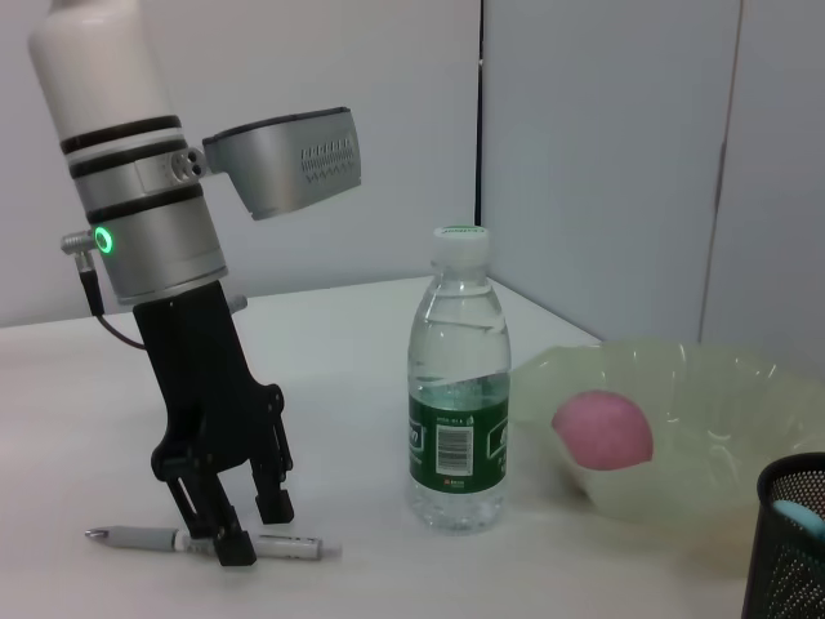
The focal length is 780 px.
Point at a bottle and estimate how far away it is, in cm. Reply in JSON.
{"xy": [459, 341], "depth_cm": 43.0}
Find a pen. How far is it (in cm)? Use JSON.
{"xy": [161, 540], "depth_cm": 45.2}
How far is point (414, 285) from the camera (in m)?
0.960
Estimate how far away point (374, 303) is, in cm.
89.3
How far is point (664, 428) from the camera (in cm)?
58.2
